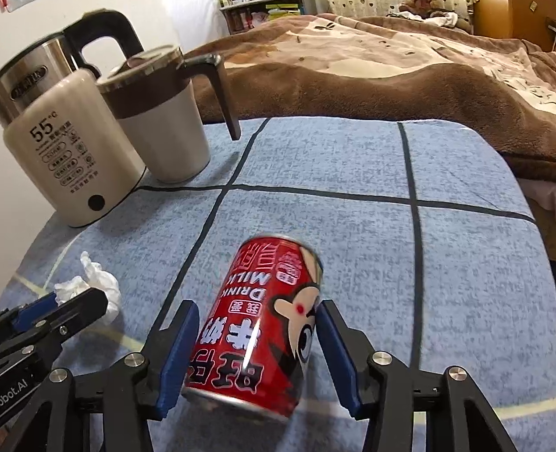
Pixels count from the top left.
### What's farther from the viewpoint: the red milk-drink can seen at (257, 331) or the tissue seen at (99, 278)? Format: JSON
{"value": "tissue"}

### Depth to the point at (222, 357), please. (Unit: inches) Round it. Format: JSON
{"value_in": 3}

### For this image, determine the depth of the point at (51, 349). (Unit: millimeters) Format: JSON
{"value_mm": 81}

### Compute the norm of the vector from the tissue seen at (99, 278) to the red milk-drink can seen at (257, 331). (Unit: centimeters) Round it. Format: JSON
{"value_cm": 12}

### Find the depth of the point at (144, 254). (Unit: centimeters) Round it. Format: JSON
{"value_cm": 21}

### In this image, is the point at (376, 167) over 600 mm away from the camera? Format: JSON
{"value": false}

